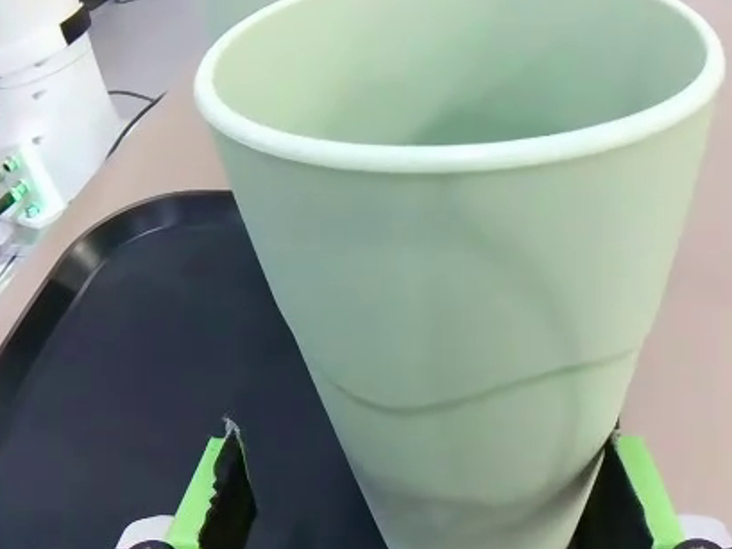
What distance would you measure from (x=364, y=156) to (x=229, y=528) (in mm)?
84

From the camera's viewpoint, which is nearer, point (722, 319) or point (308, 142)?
point (308, 142)

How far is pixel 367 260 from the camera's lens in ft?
0.277

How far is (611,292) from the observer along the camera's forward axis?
8.8cm

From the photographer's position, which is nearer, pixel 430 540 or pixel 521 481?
pixel 521 481

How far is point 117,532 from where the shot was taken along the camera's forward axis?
0.210 meters

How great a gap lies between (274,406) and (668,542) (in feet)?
0.575

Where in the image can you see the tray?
[49,413]

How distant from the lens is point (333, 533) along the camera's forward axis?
203 mm

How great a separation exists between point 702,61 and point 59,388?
273mm

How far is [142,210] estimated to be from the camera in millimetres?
339

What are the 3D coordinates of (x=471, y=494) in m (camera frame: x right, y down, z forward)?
(0.021, 0.045, 0.126)

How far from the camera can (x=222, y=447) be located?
0.133 meters

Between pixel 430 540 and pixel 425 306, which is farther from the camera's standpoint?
pixel 430 540

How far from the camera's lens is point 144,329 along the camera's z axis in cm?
28.7

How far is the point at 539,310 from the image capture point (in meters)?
0.087

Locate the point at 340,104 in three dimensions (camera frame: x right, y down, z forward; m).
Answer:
(-0.005, -0.035, 0.132)

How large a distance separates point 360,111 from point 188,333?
17.6 cm
